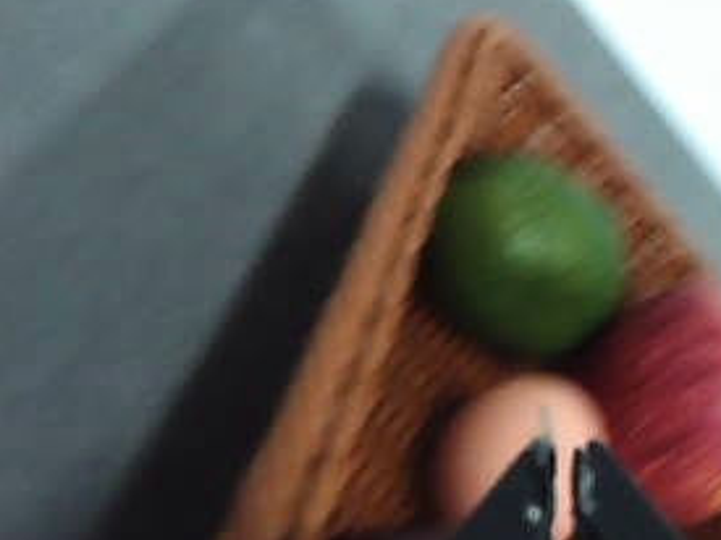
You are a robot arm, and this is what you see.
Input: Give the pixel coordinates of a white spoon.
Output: The camera can't see the white spoon from here.
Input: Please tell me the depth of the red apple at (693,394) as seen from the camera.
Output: 35.4cm
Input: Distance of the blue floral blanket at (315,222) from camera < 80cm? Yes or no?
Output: I don't see a blue floral blanket.
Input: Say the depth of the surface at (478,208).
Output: 34.5cm
